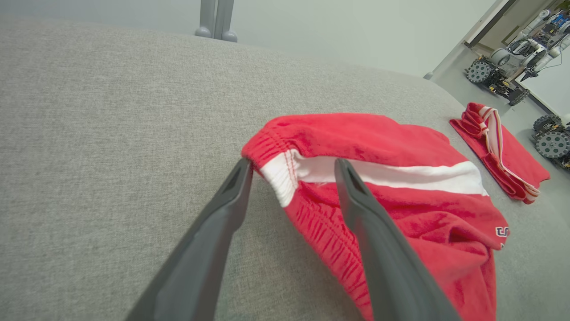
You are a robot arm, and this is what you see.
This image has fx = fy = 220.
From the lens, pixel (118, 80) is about 19 cm away.
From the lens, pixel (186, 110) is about 20 cm away.
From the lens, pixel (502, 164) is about 33 cm away.
